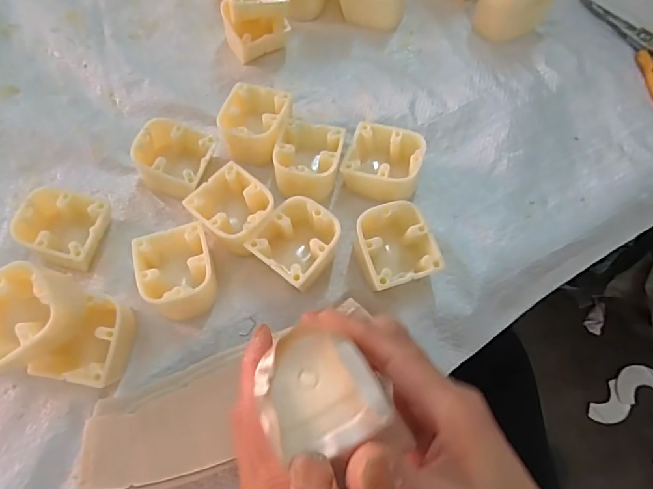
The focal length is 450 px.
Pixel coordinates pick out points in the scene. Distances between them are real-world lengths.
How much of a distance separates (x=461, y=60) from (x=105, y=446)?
0.411 metres

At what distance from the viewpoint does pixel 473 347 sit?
33.3 cm

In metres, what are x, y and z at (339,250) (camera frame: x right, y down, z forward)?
(0.009, 0.005, 0.344)

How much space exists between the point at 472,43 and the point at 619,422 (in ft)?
3.058

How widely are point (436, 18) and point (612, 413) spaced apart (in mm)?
940

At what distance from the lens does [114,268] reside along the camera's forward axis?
0.329 m

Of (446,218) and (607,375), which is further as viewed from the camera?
(607,375)

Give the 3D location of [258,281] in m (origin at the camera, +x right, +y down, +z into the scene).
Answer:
(-0.050, 0.027, 0.328)

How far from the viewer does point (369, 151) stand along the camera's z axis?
36.7 cm

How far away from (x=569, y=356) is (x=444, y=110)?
0.869 m

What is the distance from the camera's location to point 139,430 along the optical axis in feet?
0.826

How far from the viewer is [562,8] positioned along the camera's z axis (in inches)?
17.84

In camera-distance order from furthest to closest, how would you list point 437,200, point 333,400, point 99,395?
point 437,200
point 99,395
point 333,400

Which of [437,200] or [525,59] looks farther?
[525,59]

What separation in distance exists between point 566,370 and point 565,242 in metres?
0.807

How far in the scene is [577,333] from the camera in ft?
3.484

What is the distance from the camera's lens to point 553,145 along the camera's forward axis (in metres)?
0.388

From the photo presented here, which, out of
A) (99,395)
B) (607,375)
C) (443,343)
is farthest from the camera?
(607,375)

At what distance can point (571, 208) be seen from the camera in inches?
14.41

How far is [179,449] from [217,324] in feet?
0.279

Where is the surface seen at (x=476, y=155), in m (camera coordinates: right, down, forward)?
(0.121, -0.073, 0.376)

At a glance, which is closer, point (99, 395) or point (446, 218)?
point (99, 395)

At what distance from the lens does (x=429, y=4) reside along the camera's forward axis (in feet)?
1.555
